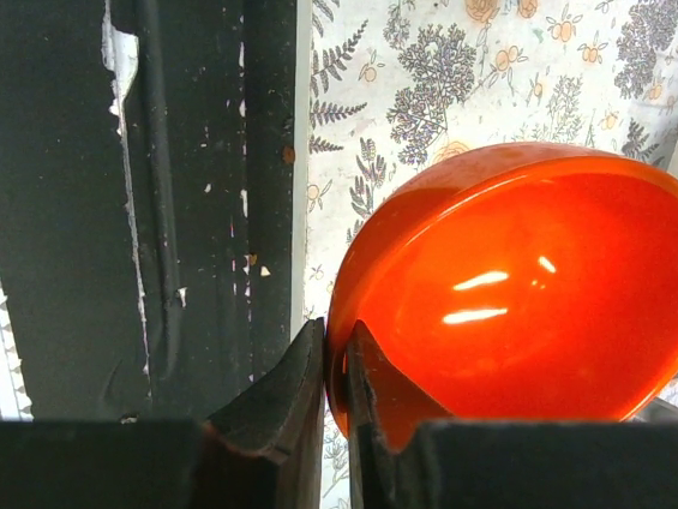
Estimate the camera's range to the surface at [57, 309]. around 24 cm
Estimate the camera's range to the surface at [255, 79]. around 26 cm
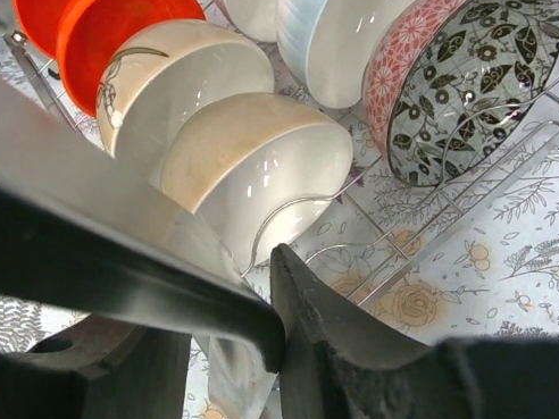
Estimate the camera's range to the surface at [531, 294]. around 31 cm
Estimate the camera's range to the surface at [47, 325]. around 39 cm
